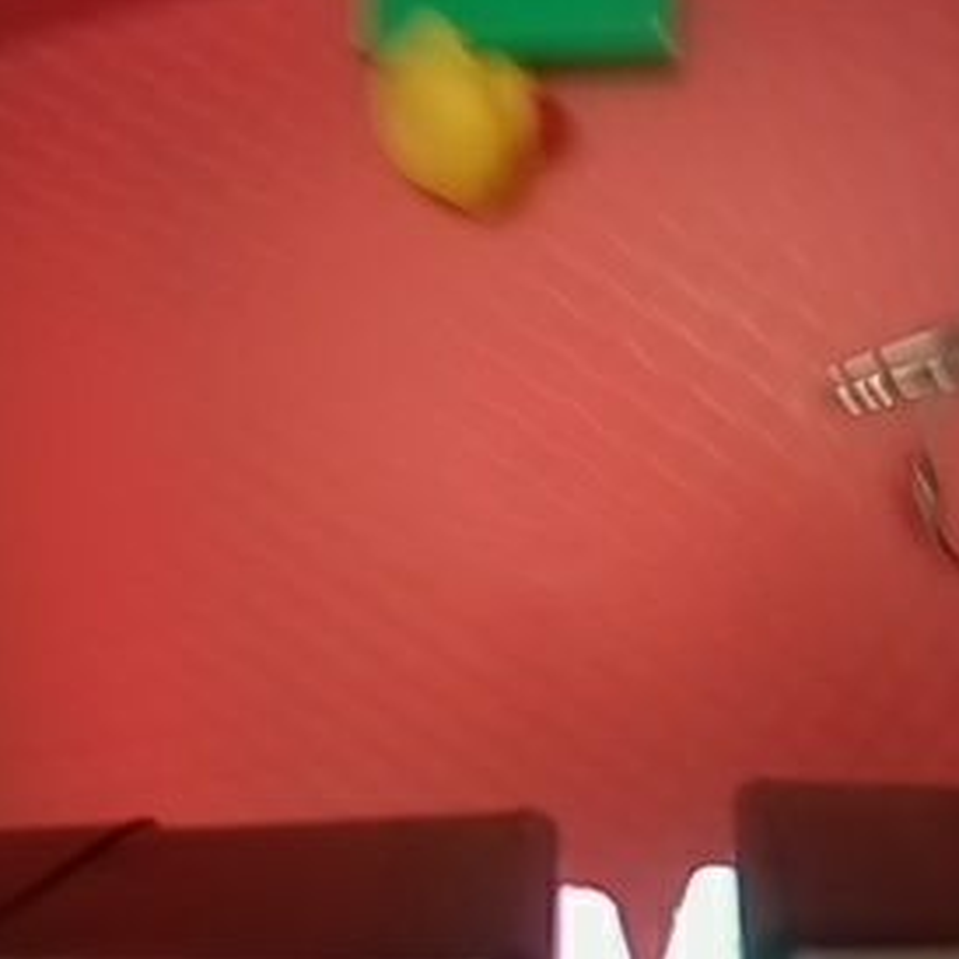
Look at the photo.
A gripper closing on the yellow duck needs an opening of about 3.5 cm.
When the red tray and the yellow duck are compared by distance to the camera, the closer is the yellow duck.
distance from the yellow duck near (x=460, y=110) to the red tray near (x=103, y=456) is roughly 10.9 cm
